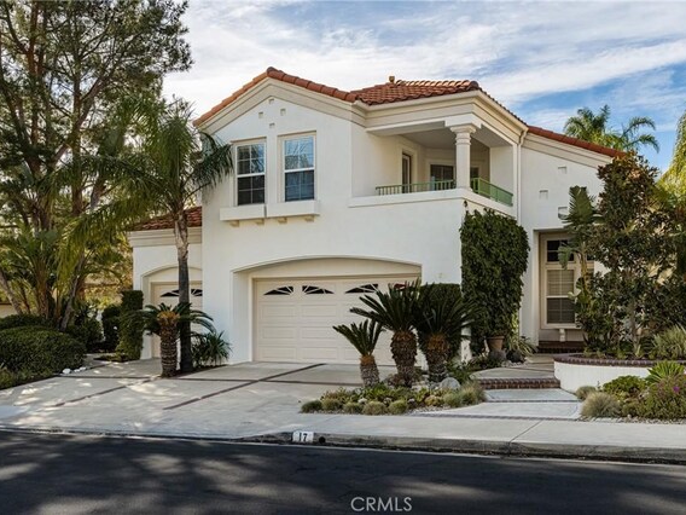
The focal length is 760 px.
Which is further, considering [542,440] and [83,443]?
[83,443]

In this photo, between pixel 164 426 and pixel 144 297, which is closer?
pixel 164 426

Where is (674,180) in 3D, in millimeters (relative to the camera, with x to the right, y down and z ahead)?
(8634, -1997, 19693)

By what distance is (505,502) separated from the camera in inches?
269

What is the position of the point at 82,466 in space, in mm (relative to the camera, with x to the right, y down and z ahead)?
(-3132, 2508, 9215)

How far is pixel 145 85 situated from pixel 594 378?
53.5ft

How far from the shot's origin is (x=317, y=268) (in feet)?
62.1

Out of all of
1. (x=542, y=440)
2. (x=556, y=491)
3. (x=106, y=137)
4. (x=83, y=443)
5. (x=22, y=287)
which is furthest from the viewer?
(x=22, y=287)

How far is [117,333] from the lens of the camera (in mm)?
23582

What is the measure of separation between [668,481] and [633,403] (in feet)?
12.6

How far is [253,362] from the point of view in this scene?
19.6 metres

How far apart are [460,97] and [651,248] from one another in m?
5.87

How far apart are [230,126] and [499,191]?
710 centimetres

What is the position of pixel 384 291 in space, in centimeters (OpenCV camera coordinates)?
(100, 82, 1821)

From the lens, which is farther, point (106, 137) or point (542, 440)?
point (106, 137)

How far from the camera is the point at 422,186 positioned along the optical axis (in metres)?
19.6

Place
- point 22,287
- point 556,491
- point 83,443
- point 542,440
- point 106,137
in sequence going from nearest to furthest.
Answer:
1. point 556,491
2. point 542,440
3. point 83,443
4. point 106,137
5. point 22,287

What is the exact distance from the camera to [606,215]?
45.8ft

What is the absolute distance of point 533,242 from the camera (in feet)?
65.7

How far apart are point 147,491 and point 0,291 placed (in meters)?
23.2

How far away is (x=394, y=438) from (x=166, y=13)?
16983 mm

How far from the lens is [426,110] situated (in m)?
17.8

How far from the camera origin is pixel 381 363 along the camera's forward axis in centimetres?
1844
